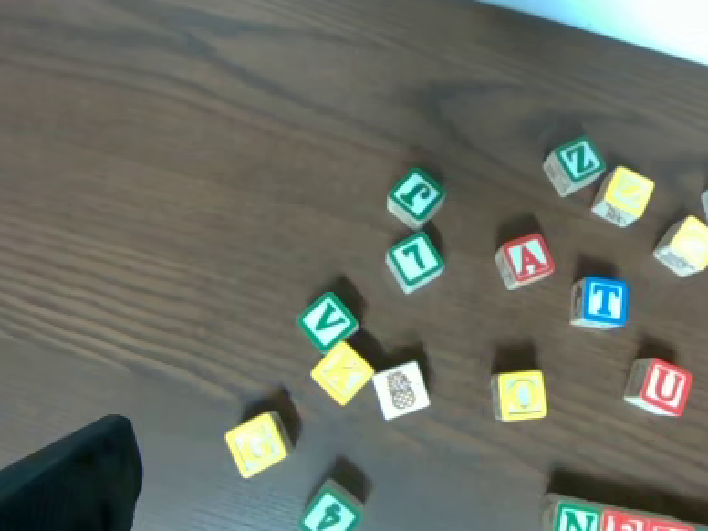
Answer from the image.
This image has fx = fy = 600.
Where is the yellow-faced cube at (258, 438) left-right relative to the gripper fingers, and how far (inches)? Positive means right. -4.1
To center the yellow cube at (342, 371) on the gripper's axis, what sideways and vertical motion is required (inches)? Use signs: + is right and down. (-2.1, 6.7)
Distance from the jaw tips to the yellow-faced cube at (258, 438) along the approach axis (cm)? 20.5
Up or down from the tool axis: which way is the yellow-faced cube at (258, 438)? down
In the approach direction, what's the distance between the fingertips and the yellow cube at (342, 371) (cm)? 23.5
